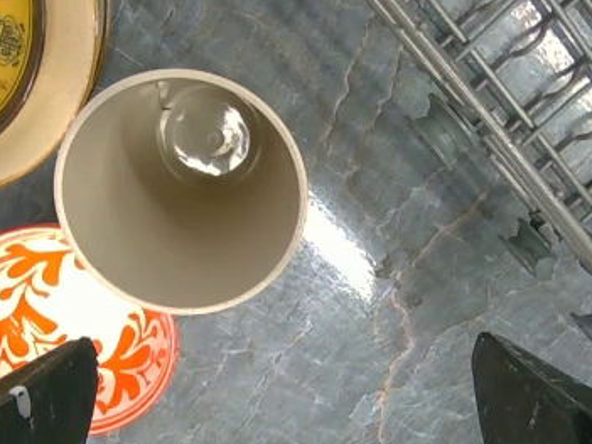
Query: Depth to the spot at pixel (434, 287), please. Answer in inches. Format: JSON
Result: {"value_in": 15.1}
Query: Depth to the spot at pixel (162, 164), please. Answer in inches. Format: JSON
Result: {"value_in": 13.8}
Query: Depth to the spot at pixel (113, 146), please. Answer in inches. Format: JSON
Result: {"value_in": 10.2}
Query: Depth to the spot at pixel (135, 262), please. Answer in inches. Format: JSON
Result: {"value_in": 10.0}
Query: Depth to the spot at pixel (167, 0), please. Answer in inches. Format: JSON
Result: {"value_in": 13.1}
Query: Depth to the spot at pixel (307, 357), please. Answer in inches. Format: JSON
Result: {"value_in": 15.5}
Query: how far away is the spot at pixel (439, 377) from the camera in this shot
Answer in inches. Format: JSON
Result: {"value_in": 15.7}
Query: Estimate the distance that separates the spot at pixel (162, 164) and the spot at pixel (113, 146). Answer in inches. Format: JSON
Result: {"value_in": 3.6}
